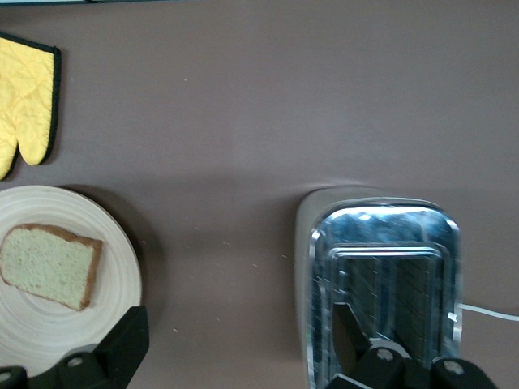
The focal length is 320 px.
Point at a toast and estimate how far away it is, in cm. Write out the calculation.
Pixel: (49, 263)
Edge pixels: (38, 296), (60, 228)
Apparent size = sqrt((60 - 38)^2 + (296 - 228)^2) = 71 px
True size: about 11.4 cm
Depth = focal length * true size / apparent size = 320 * 11.4 / 71 = 51.4 cm
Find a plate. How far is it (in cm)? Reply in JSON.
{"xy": [49, 332], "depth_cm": 50.3}
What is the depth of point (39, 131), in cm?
47.2
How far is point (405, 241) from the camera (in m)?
0.30
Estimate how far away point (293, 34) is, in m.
0.46
